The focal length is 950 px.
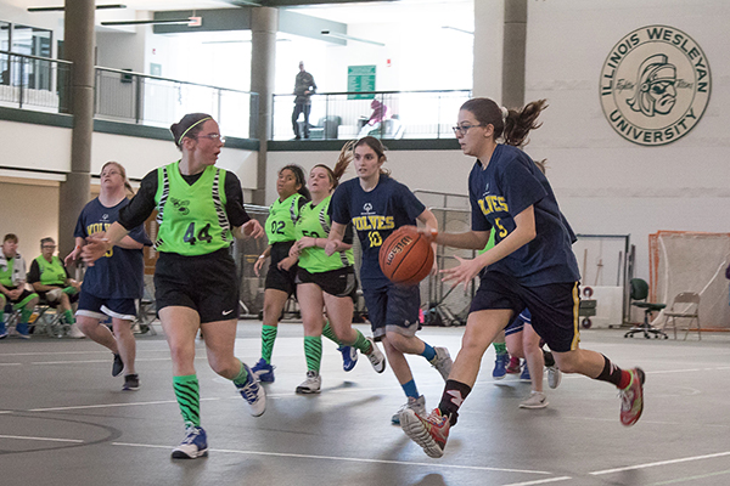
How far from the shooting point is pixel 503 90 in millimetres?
22297

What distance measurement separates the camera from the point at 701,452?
5355 mm

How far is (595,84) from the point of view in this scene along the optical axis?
71.7 ft

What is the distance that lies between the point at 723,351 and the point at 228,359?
10881 mm

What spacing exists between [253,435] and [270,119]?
19893 millimetres

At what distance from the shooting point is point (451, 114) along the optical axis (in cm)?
2447

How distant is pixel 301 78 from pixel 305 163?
225 centimetres

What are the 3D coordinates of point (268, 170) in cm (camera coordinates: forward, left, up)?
(2481, 253, 189)

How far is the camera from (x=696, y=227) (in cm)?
2098

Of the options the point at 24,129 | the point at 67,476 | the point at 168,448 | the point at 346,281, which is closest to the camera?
the point at 67,476

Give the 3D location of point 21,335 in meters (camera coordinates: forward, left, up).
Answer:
(13.87, 5.02, -1.36)

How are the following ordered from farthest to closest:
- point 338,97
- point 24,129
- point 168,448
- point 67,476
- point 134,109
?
point 338,97 > point 134,109 > point 24,129 > point 168,448 > point 67,476

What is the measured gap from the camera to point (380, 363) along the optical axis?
814 centimetres

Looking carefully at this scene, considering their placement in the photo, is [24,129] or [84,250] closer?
[84,250]

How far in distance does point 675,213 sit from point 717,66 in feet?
11.1

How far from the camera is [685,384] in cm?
912

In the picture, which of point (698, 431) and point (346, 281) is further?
point (346, 281)

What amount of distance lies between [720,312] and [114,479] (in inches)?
689

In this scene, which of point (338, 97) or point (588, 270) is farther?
point (338, 97)

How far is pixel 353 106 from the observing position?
87.2 feet

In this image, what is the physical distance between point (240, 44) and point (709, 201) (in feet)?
56.3

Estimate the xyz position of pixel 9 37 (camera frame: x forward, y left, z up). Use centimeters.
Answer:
(2488, 933, 541)

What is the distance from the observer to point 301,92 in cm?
2456
